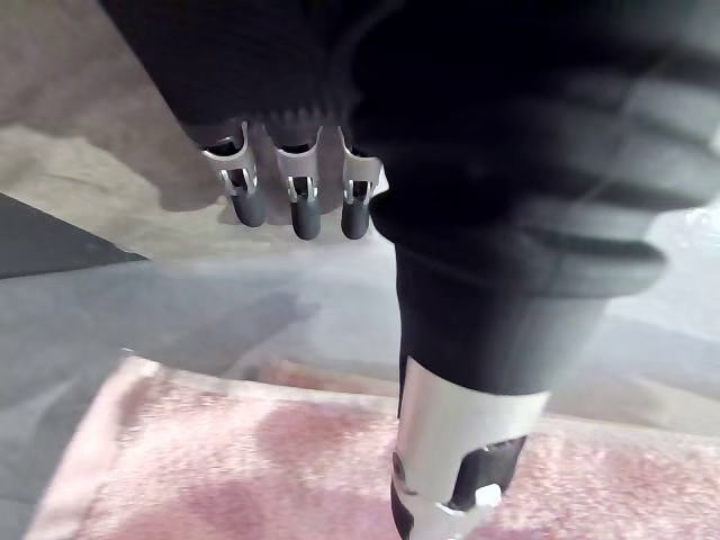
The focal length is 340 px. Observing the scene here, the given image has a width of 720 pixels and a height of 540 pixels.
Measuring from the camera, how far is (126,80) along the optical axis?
116 mm

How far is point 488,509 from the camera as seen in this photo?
0.074 meters

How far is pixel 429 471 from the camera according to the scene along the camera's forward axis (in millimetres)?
70

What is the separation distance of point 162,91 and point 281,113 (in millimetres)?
25

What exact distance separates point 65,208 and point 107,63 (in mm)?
85

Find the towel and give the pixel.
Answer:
[226, 483]

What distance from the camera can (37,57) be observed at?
0.274 feet

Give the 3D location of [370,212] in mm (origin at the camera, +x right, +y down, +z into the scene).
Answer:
(1, -14, 71)

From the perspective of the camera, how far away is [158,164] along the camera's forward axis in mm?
136

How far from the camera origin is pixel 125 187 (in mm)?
147

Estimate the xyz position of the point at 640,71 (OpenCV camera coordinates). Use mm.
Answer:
(36, -28, 44)

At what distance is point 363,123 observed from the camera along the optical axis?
6.3 centimetres

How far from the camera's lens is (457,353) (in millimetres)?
62

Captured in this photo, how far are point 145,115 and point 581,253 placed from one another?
5.86 inches

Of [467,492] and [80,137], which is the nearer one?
[467,492]

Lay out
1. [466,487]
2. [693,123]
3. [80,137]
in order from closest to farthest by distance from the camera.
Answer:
[693,123] → [466,487] → [80,137]

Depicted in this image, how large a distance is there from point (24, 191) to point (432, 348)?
17.8cm

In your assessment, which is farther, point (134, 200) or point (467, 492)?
point (134, 200)
